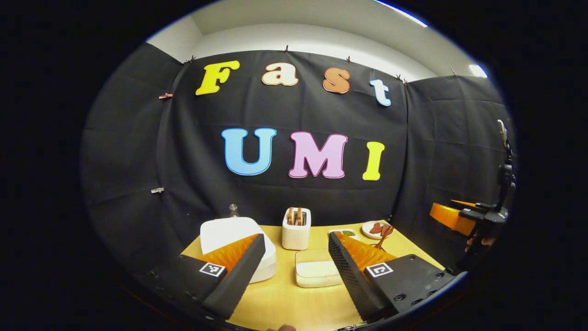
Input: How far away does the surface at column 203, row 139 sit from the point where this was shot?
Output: ~30.6 inches
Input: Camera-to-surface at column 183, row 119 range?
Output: ~27.5 inches
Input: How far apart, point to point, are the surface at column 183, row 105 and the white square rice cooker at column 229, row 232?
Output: ~37.0 inches
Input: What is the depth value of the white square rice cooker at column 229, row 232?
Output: ~18.3 inches
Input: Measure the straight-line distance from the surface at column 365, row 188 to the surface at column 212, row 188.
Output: ~37.2 inches
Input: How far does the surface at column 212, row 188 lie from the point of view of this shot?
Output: ~30.7 inches
